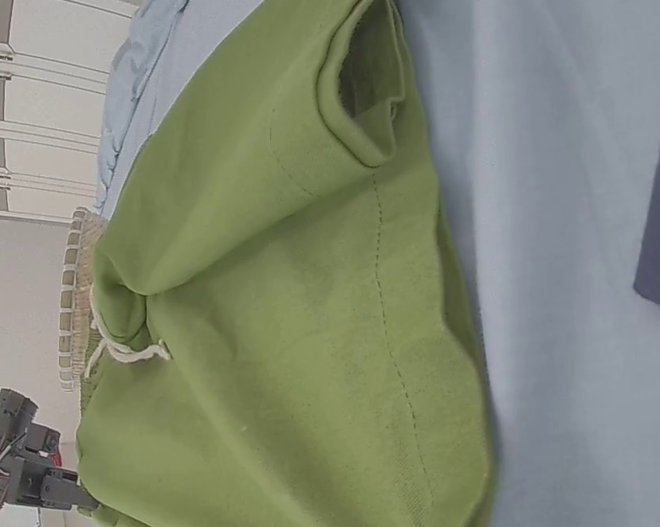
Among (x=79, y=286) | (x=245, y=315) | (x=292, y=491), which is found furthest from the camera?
(x=79, y=286)

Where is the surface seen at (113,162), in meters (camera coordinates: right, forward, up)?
(-0.619, 1.189, 0.306)

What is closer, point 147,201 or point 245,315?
point 245,315

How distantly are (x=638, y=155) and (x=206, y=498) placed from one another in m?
0.20

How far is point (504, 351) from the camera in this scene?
0.272 ft

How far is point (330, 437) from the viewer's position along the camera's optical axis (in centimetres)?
12.0

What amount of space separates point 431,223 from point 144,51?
1.00 metres

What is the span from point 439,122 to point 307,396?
0.305 feet

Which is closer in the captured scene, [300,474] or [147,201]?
[300,474]

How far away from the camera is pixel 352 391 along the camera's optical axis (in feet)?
0.38

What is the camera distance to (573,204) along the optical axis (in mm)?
77

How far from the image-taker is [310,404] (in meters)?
0.13

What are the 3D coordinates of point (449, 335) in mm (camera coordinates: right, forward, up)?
(27, 91, -16)

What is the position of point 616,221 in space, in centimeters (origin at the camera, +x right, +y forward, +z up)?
(5.4, 6.9, 1.1)

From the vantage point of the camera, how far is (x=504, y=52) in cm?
10.1

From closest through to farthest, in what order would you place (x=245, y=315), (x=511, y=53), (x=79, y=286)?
(x=511, y=53)
(x=245, y=315)
(x=79, y=286)

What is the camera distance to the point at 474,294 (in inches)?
3.67

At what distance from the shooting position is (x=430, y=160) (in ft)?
0.36

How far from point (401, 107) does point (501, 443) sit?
0.10m

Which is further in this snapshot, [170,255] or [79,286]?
[79,286]

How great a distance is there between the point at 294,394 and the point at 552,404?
90 millimetres

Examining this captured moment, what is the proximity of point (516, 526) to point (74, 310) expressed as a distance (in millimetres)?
570

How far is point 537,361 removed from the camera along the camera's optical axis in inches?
2.98
